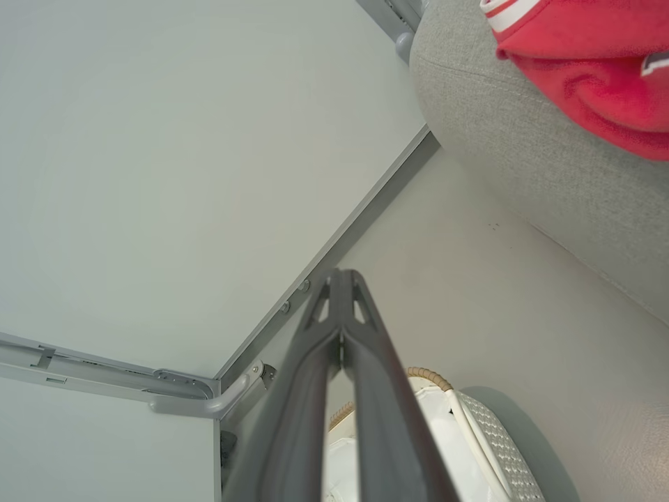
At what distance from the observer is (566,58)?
0.151m

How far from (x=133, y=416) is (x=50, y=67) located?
691 millimetres

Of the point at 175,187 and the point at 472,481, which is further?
the point at 175,187

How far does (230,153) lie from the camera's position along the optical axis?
63.2 centimetres

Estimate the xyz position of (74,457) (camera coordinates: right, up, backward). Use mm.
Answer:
(-487, -389, -617)

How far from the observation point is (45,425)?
621 mm

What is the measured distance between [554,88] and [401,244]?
22.28 inches

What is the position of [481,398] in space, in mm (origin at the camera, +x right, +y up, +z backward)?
(205, -207, -481)

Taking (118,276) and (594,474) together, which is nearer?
(594,474)

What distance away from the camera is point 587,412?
387mm

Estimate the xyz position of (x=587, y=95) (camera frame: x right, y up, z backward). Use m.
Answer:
(0.110, 0.067, -0.147)

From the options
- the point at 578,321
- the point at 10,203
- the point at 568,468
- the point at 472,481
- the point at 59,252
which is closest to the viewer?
the point at 472,481

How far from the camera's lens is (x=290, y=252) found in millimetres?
794

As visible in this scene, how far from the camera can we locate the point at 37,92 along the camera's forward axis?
49.7 centimetres

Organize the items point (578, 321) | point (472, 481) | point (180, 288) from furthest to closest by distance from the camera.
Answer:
point (180, 288) → point (578, 321) → point (472, 481)

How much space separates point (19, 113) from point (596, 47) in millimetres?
712

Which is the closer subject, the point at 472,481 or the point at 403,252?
the point at 472,481

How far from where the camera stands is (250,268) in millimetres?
788

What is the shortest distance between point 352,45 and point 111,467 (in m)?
0.904

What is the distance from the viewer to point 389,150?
70.9 cm

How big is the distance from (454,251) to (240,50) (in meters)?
0.494

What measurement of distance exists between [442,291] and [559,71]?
0.481 meters

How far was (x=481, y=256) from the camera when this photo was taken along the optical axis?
57.1 centimetres
